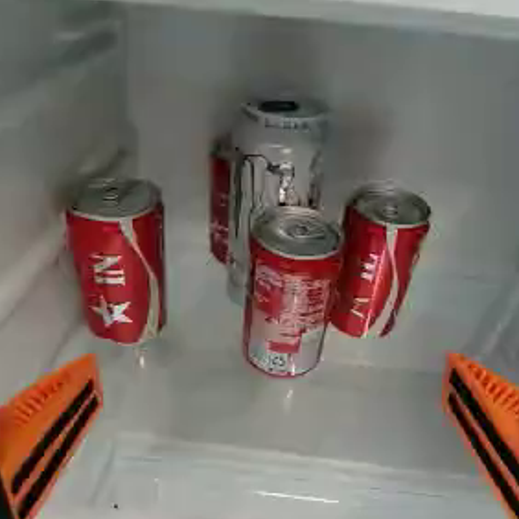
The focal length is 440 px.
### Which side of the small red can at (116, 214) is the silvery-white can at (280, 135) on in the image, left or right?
Right

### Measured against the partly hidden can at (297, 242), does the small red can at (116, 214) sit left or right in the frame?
Left

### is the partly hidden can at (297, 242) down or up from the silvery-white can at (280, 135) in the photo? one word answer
Down

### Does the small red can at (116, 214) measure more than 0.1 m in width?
No

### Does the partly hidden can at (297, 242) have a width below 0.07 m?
Yes

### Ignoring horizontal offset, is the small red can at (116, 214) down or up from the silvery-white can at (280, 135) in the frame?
Down

